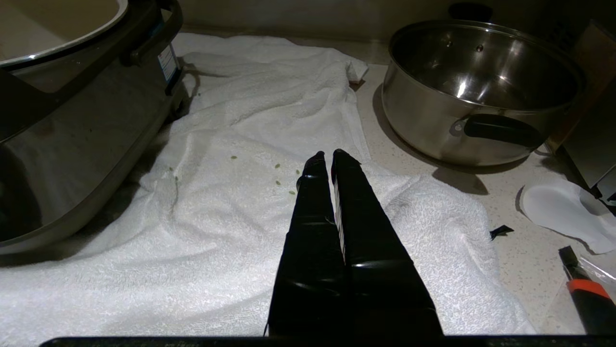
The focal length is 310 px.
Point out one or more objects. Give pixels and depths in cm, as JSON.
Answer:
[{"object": "towel", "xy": [240, 217], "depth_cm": 35.7}, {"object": "steel pan", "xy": [476, 87], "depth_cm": 51.1}]

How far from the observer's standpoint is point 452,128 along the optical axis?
1.259 ft

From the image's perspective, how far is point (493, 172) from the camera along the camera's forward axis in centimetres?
44.2

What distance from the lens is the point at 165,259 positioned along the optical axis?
31.9cm

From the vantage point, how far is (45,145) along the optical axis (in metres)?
0.248

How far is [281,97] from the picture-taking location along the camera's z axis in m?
0.505

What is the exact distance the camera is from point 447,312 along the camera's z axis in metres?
0.243

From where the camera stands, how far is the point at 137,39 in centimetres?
33.6

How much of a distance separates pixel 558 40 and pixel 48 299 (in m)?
0.758

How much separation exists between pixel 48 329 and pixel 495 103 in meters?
0.625

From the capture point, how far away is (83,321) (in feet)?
0.925

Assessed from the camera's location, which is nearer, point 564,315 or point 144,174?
point 564,315

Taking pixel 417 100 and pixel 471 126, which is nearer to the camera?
pixel 471 126

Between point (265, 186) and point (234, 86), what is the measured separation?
0.717ft

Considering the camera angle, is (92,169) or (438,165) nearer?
(92,169)

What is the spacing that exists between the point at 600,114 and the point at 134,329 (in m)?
0.583

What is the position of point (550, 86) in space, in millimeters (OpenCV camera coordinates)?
(349, -128, 440)

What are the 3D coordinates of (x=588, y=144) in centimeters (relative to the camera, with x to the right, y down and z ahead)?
(37.0, -4.0, 40.3)
